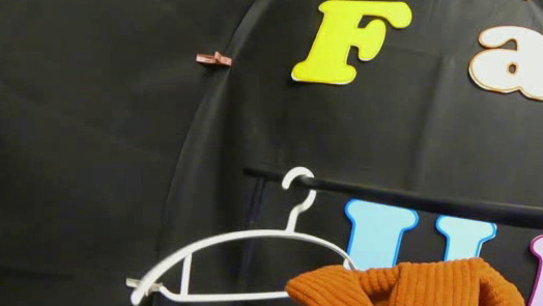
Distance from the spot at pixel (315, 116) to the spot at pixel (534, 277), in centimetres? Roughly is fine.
They're about 66 centimetres apart.

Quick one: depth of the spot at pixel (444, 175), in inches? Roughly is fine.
Around 25 inches.

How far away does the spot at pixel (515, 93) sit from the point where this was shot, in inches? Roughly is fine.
It's roughly 23 inches from the lens.

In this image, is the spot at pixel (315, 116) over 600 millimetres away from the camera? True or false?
True

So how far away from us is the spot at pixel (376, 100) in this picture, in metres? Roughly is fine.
Looks like 0.74 metres.

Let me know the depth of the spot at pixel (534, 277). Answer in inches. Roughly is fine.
Depth: 19 inches.

